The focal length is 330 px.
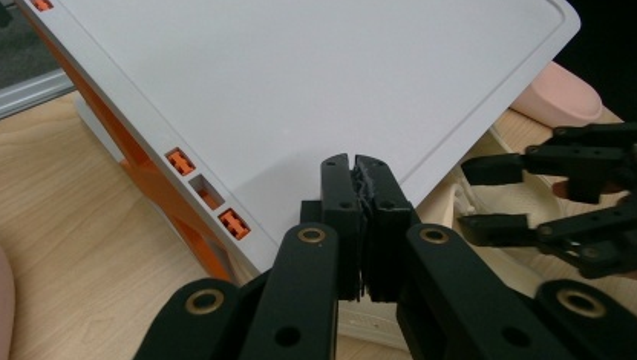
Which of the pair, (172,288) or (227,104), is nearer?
(227,104)

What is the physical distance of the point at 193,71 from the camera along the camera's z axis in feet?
0.40

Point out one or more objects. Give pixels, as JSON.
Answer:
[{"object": "orange-framed box", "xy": [158, 180]}]

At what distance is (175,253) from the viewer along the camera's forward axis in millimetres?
254

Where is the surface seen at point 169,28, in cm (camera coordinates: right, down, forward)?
(-5.8, -5.9, 12.9)

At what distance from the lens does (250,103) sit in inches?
4.79

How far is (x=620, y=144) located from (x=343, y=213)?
0.22 metres

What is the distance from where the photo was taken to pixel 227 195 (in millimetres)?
103

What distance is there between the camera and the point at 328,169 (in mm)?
92

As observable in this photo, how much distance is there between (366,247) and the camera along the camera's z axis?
82mm

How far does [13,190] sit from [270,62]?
0.816 ft

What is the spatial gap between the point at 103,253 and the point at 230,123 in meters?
0.20

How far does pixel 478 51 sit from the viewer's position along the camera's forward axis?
16.4 cm

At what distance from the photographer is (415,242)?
0.07 metres

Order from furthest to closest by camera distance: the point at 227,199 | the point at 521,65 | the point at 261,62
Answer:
1. the point at 521,65
2. the point at 261,62
3. the point at 227,199

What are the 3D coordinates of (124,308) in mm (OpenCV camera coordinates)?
(-135, 90, 231)

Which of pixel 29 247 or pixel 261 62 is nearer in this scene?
pixel 261 62
